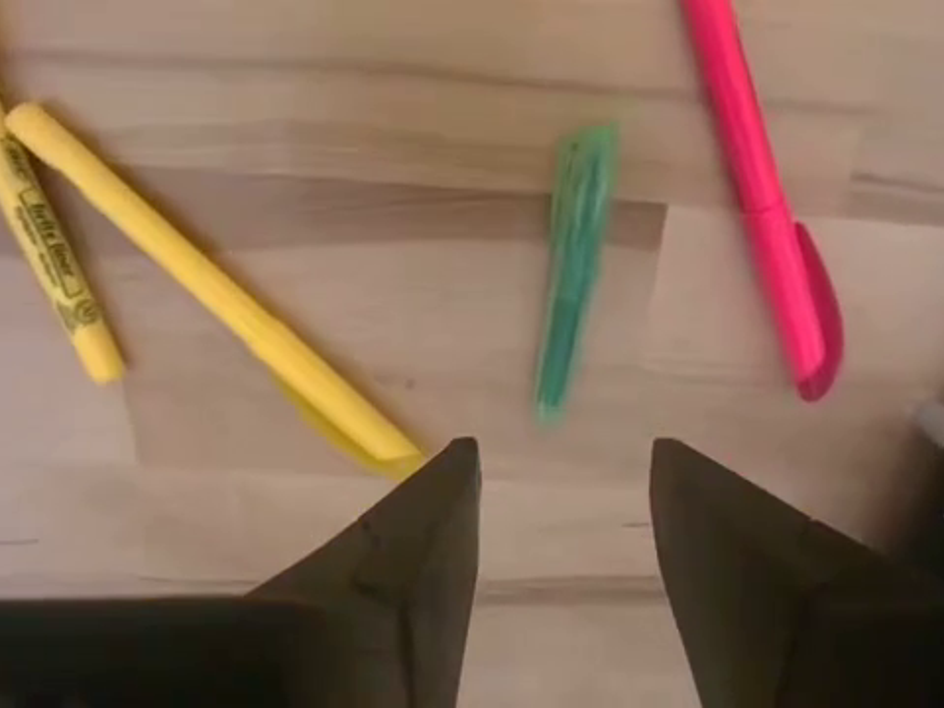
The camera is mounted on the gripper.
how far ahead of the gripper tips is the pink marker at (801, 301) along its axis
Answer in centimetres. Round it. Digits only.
8
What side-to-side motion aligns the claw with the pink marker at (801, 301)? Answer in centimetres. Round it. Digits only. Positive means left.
-7
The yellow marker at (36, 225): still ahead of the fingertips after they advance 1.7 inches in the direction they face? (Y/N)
Y
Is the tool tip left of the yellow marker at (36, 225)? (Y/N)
N
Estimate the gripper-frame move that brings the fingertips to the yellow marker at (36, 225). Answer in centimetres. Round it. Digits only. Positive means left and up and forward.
(13, 3, 6)
